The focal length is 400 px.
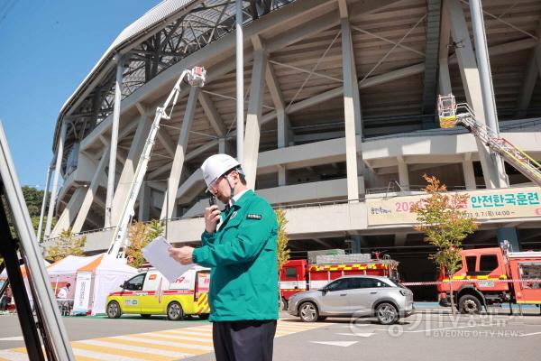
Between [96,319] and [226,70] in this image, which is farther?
[226,70]

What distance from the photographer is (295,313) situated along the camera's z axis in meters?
14.2

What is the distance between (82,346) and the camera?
27.2 ft

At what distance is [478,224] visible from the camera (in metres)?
22.8

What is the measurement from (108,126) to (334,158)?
1001 inches

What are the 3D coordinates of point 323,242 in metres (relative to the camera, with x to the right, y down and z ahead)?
(4.21, 4.93, 32.09)

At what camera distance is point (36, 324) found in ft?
7.90

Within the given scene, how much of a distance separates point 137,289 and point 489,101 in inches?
835

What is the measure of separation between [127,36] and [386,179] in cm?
2629

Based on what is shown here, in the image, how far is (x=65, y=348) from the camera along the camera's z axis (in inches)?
78.3

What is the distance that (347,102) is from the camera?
2914cm

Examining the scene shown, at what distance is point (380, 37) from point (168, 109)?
22130 millimetres

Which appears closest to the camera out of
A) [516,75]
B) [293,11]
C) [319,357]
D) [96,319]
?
[319,357]

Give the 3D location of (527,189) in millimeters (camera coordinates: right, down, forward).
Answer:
(13824, 462, 21656)

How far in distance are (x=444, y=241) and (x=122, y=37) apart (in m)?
33.7

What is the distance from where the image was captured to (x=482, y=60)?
2309 centimetres

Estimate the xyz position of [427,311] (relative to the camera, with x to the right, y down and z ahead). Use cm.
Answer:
(707, 589, 1805)

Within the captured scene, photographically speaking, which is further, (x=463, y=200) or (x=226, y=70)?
(x=226, y=70)

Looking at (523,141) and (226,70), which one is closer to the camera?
(523,141)

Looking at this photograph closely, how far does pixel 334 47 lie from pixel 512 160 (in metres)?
16.7

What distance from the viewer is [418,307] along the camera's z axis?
67.5 ft

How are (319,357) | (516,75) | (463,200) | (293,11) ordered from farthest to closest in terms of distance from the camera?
(516,75)
(293,11)
(463,200)
(319,357)

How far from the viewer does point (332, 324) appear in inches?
518
